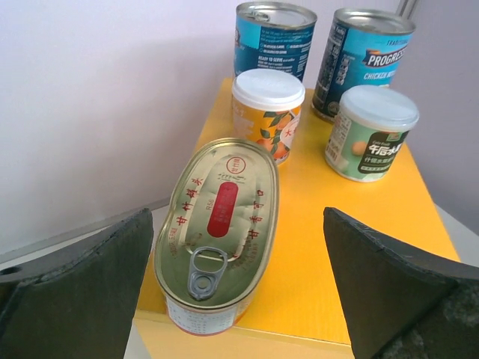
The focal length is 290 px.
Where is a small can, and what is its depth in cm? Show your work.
Pixel: (273, 34)
Edges: (235, 37), (310, 42)
Apparent size = √((310 − 235)² + (42 − 37)²) = 75 px
Actual size ≈ 7.8 cm
Distance from the camera = focal length × actual size / apparent size = 290 × 7.8 / 75 = 30.2 cm
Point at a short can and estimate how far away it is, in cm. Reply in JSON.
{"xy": [376, 116], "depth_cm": 24.2}
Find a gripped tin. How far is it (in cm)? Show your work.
Pixel: (217, 235)
Edges: (165, 219), (270, 254)
Apparent size = √((270 − 165)² + (254 − 219)²) = 111 px
Actual size ≈ 6.8 cm
Distance from the camera = focal length × actual size / apparent size = 290 × 6.8 / 111 = 17.8 cm
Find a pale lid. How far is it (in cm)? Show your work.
Pixel: (263, 89)
Edges: (233, 86), (304, 93)
Apparent size = √((304 − 233)² + (93 − 86)²) = 71 px
Actual size ≈ 6.4 cm
Distance from the camera = focal length × actual size / apparent size = 290 × 6.4 / 71 = 26.1 cm
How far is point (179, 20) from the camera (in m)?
0.479
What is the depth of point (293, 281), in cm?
20.5
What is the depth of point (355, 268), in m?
0.108
